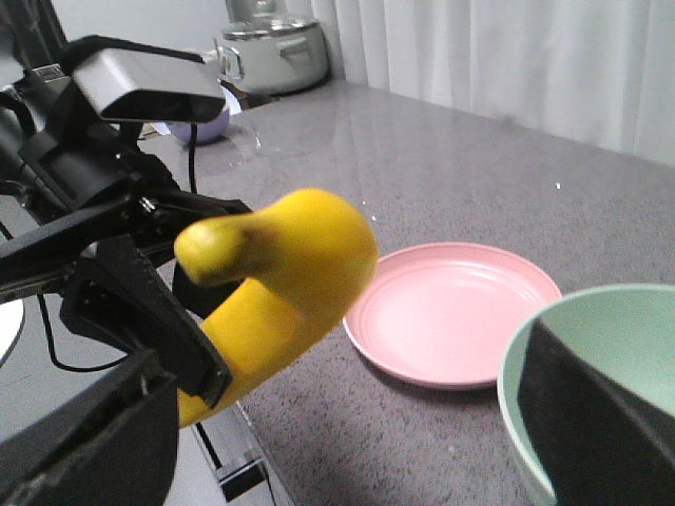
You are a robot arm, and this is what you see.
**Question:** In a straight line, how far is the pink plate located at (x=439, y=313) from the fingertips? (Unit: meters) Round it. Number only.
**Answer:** 0.40

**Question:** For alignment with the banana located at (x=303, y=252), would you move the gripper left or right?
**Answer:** left

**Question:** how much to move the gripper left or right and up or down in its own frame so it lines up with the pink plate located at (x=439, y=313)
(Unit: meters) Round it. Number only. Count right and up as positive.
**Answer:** 0.10, -0.17

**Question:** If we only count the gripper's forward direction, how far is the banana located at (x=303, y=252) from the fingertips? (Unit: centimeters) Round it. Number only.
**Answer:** 5

